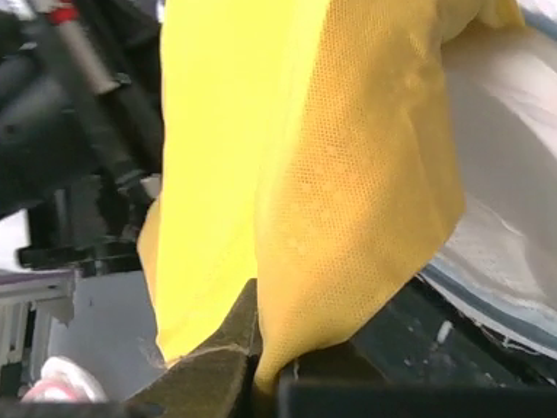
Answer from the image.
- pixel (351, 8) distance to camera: 3.7 inches
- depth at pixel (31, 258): 15.5 inches
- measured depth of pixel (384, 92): 3.8 inches
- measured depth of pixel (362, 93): 3.7 inches
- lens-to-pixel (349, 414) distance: 1.3 inches
